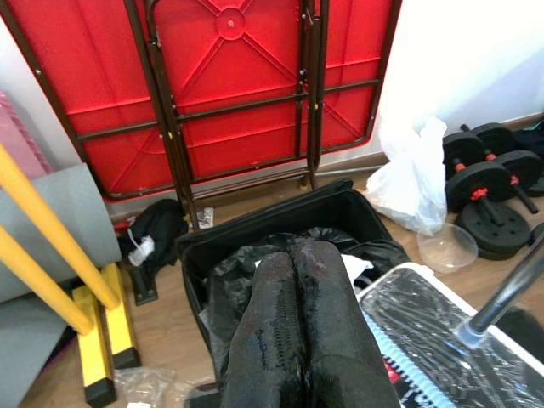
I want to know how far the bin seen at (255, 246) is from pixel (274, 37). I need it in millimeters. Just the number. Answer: 508
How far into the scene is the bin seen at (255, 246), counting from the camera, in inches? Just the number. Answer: 33.7
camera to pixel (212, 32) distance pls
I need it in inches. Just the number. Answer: 30.4
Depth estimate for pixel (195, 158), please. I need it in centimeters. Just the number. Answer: 99.3
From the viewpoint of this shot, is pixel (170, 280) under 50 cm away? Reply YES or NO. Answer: NO
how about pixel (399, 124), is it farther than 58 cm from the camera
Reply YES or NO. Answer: YES
